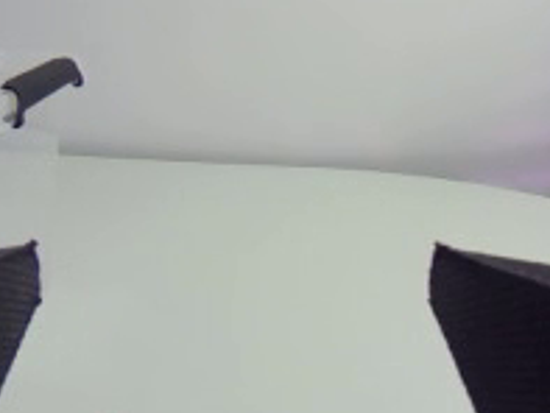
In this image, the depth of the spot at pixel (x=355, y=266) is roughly 55.5 cm.
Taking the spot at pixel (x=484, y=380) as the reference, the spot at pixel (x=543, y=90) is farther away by 72.4 cm.
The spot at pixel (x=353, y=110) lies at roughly 80.7 cm from the camera.
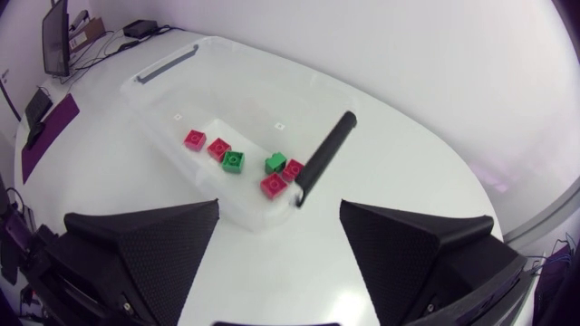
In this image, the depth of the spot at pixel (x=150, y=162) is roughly 34.7 cm.
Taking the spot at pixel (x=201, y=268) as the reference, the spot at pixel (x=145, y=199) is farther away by 4.9 cm.
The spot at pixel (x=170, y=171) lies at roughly 34.2 cm from the camera.
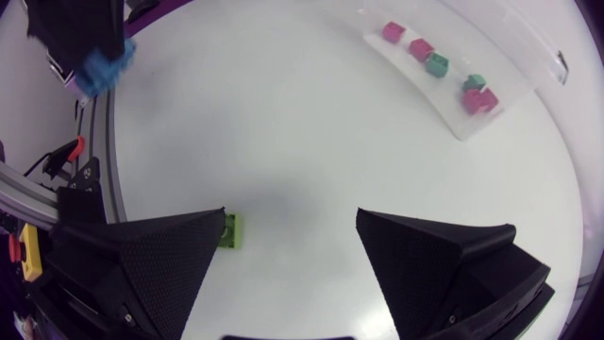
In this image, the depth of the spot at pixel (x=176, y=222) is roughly 6.2 cm.
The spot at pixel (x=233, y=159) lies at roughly 22.3 cm from the camera.
